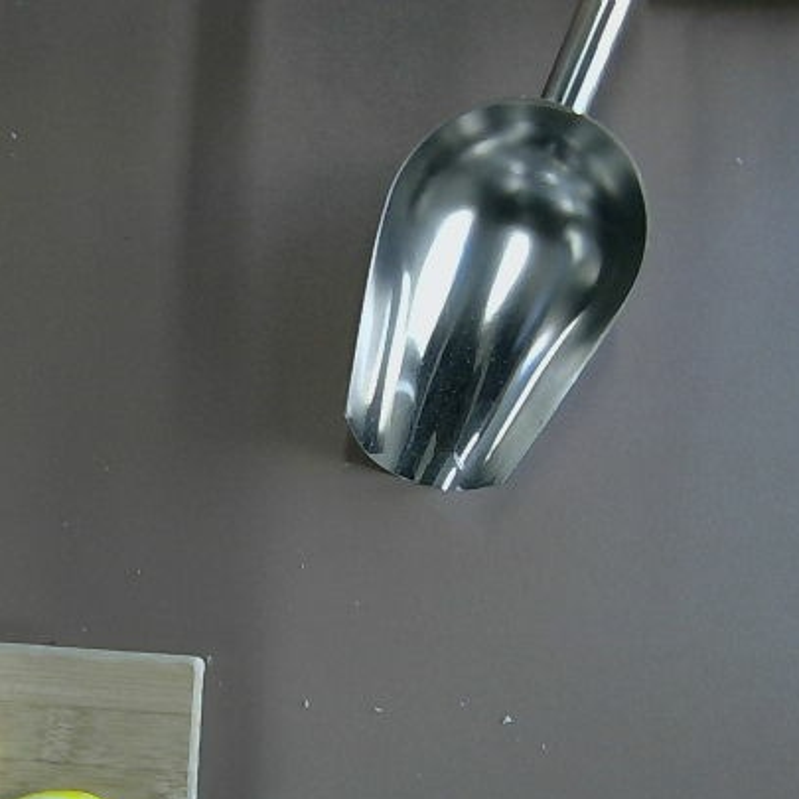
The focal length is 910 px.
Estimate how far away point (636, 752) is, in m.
0.366
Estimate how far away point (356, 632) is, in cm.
37.2
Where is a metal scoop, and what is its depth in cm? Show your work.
Location: (513, 227)
Edge pixels: (449, 488), (556, 57)
Size in the image = √((556 − 449)² + (488 − 57)²) = 444 px
Actual size ≈ 16.5 cm
Depth = focal length × actual size ÷ size in the image = 910 × 16.5 ÷ 444 = 33.8 cm
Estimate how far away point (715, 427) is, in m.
0.370
